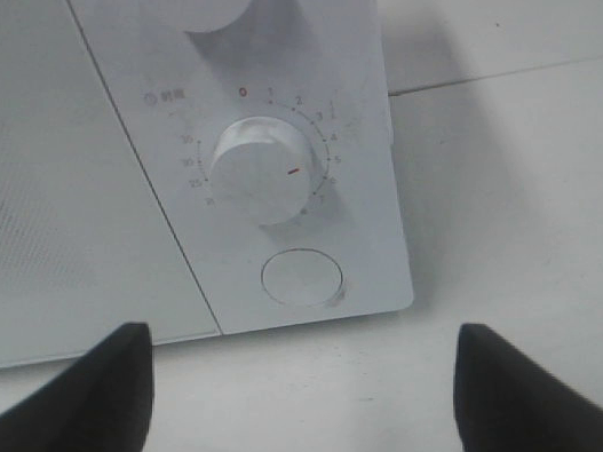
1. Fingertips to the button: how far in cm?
13.3 centimetres in a straight line.
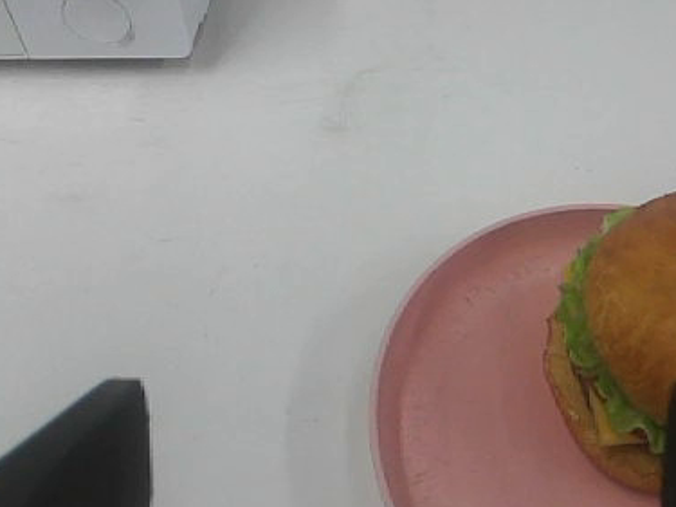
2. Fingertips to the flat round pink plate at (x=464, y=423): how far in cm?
27.1 centimetres in a straight line.
